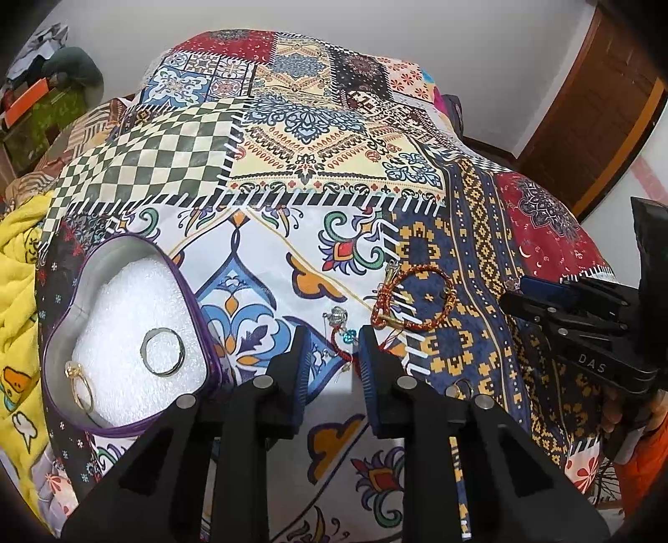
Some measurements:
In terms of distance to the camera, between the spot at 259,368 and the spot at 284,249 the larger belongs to the spot at 284,249.
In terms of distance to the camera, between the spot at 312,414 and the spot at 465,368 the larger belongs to the spot at 465,368.
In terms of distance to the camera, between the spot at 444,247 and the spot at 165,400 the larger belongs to the spot at 444,247.
